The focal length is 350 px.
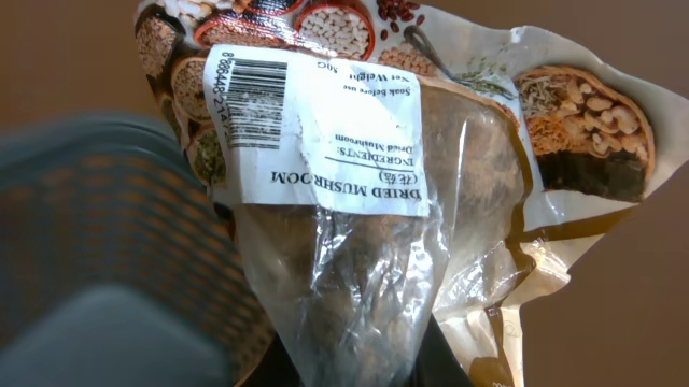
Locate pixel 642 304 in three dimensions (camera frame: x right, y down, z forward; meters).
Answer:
(0.411, 0.153, 0.481)

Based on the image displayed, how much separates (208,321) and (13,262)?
212mm

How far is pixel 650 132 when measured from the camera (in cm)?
10.7

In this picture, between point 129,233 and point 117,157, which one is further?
point 129,233

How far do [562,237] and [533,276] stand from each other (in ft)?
0.05

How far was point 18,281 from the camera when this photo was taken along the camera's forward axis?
0.32 m

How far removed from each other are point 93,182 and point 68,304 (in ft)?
0.53

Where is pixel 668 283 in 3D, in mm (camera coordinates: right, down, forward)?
(424, 117, 457)

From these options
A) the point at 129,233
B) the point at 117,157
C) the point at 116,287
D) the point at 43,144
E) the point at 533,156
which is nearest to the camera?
the point at 533,156

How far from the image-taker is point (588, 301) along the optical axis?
1.656 ft

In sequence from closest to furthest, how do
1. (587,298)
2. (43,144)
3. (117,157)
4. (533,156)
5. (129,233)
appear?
1. (533,156)
2. (43,144)
3. (117,157)
4. (129,233)
5. (587,298)

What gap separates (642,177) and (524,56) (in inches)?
2.10

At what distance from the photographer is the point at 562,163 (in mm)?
109

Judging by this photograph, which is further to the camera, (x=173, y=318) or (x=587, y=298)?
(x=587, y=298)

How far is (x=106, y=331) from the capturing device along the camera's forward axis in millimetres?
415

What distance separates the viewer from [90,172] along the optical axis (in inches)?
13.31

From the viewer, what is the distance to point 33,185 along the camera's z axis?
31.2 centimetres

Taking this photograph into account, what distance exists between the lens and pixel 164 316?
0.46m

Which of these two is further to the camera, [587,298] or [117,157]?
[587,298]

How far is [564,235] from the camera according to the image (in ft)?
0.37

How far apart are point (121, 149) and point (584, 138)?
14.88 inches

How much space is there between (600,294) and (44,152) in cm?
68.2

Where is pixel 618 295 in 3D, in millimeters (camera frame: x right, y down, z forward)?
(382, 141, 486)
